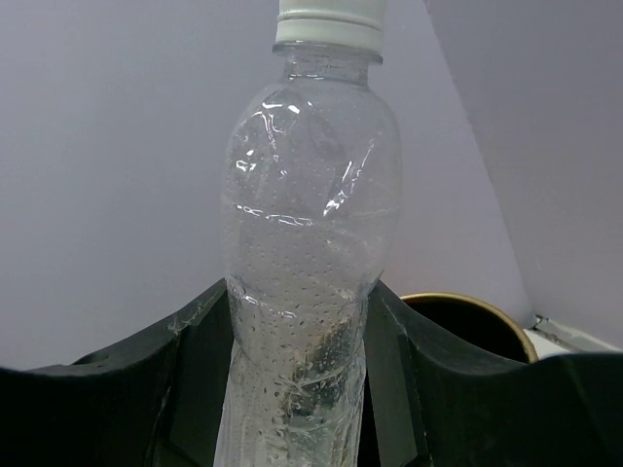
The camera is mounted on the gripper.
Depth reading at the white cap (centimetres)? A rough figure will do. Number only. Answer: 10
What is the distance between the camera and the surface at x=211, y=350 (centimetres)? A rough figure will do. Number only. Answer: 11
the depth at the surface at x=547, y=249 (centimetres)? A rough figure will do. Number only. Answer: 55
